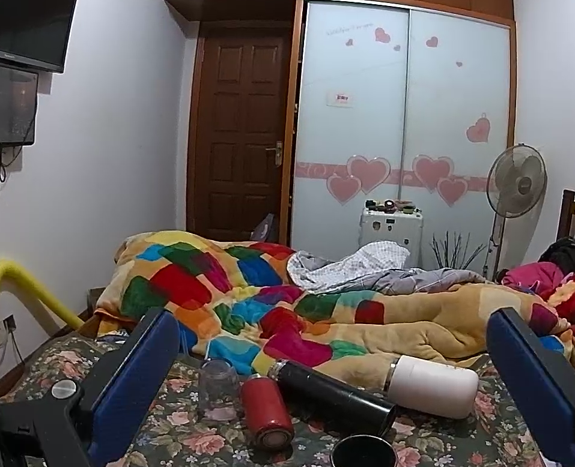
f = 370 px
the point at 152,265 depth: 104 centimetres.
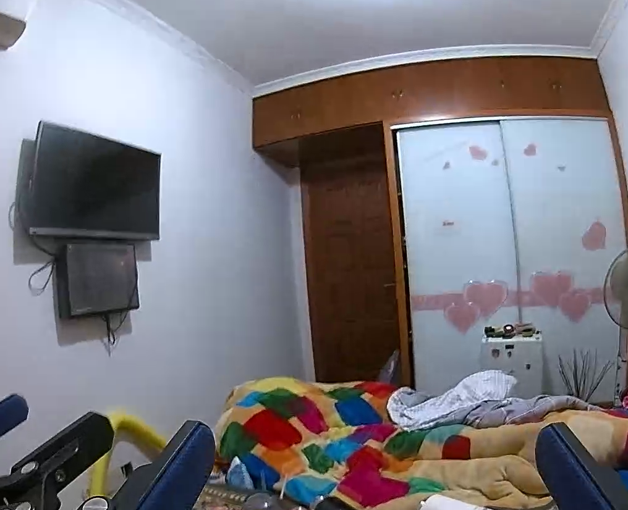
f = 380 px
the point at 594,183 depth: 192 centimetres.
